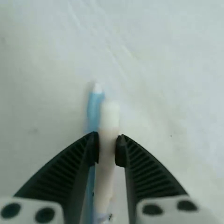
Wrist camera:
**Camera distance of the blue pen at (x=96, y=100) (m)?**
Approximately 0.150 meters.

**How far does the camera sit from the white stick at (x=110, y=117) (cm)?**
Approximately 13.5 centimeters.

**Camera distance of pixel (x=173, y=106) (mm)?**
Approximately 145 millimeters.

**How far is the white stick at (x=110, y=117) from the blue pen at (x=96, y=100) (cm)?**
Approximately 2.2 centimeters.

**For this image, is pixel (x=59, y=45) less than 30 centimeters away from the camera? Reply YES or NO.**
YES.

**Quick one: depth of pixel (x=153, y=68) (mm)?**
Approximately 140 millimeters.

